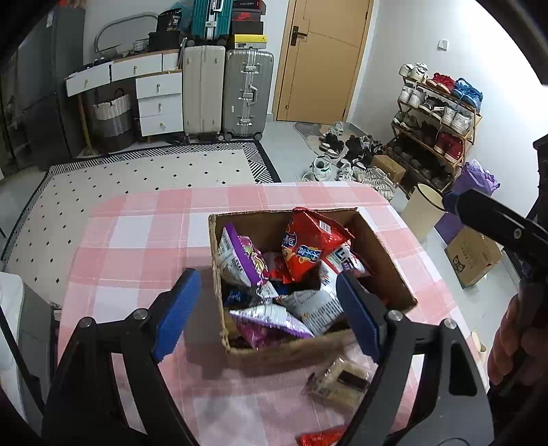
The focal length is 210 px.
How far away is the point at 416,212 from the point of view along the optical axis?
1.204 meters

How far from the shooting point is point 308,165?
6.020ft

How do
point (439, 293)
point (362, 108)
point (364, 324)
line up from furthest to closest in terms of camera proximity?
1. point (362, 108)
2. point (439, 293)
3. point (364, 324)

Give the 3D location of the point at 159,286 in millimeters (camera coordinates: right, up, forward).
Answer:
(-179, -117, 301)

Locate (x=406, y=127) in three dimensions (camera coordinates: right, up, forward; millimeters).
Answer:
(1441, 908, 1698)

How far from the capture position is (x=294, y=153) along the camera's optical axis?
1968 millimetres

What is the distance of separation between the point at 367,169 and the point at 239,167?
1178 millimetres

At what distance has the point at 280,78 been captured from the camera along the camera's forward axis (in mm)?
2301

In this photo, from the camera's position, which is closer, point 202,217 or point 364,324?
point 364,324

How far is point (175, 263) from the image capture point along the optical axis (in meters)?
0.339

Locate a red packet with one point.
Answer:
[322, 437]

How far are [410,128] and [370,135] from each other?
100.0 centimetres

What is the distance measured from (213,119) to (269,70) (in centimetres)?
67.6

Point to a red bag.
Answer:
(308, 244)

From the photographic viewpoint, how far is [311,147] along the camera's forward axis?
213.5 centimetres

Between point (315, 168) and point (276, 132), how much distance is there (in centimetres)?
99.8

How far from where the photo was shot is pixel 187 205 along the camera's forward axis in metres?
0.448

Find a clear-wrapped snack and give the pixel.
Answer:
[339, 381]

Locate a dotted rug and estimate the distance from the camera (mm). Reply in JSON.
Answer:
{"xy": [137, 178], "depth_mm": 1378}

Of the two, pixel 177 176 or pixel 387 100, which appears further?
pixel 387 100

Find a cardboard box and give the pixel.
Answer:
[384, 247]

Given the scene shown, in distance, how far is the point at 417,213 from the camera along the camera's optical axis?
119.4 cm

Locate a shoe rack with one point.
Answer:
(438, 127)
